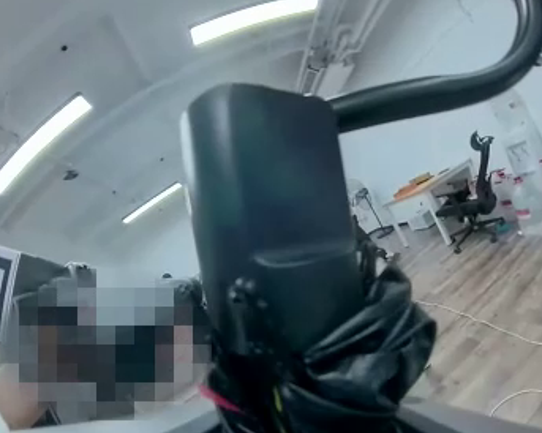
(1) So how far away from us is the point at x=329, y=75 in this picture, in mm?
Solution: 3719 millimeters
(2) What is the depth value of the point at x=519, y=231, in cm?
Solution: 155.9 centimeters
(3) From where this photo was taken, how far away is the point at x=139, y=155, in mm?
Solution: 4108 millimeters
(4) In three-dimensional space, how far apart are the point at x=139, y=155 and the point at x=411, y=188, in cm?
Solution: 436.5 centimeters
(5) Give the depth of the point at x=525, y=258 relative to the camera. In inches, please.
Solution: 46.9 inches
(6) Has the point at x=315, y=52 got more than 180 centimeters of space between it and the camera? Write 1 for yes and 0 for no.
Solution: 1
